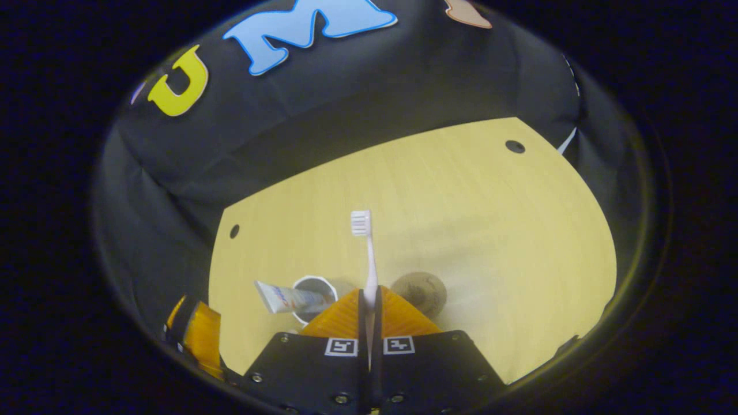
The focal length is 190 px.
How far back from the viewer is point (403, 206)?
14.14 inches

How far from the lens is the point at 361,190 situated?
42.2 cm

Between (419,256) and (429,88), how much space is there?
16.81 inches

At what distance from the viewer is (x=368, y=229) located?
0.148m

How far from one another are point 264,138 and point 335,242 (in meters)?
0.387

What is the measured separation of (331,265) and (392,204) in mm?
177

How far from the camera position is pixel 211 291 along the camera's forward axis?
448 mm

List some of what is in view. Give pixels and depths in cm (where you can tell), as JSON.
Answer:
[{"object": "toothpaste tube", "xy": [281, 298]}, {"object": "round cork coaster", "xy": [420, 288], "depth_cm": 26.5}, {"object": "white cup", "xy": [314, 286]}, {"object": "white toothbrush", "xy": [369, 259]}, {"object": "pale wooden desktop", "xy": [473, 202], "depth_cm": 30.8}]

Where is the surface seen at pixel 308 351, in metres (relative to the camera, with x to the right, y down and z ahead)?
(-0.024, 0.062, 0.062)

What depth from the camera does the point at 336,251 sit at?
357mm

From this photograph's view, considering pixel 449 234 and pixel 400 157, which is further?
pixel 400 157

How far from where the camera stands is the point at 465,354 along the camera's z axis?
2.11 inches

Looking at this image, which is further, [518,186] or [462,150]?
[462,150]

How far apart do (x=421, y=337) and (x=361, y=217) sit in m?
0.106

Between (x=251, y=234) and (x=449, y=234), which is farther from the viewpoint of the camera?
(x=251, y=234)

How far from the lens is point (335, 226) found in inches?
15.39

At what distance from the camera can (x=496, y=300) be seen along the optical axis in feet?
0.686

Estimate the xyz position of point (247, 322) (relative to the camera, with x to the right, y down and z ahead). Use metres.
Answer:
(-0.284, 0.269, 0.337)
